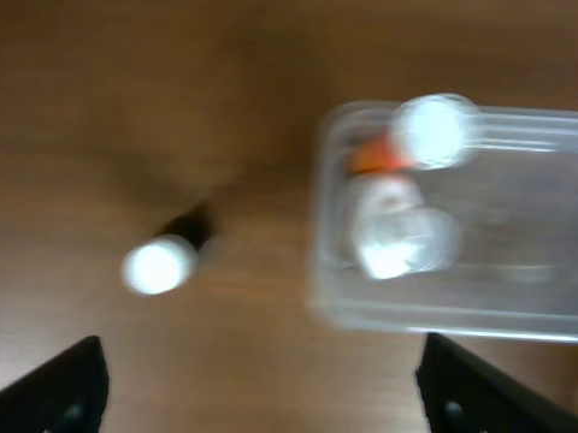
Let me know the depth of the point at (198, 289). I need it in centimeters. 32.8
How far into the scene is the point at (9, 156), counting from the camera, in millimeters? 309
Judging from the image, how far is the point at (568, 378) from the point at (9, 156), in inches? 20.2
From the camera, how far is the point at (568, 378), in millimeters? 351
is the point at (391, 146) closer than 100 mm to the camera No.
